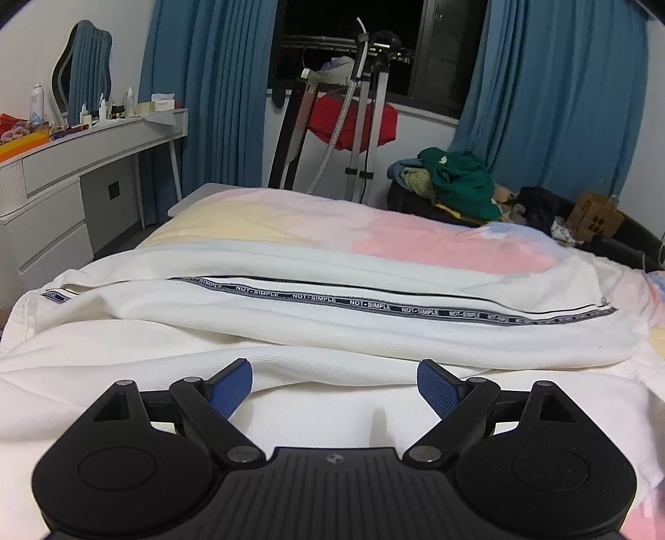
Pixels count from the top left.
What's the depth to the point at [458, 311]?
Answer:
~0.3 metres
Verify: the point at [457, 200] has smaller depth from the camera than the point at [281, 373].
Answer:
Nope
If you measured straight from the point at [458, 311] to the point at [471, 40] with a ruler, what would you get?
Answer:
~2.0 metres
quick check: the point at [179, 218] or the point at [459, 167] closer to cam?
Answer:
The point at [179, 218]
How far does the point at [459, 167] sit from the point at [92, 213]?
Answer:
~2.0 metres
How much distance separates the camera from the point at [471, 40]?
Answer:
~1.3 metres
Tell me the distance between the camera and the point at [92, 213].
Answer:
~1.3 metres
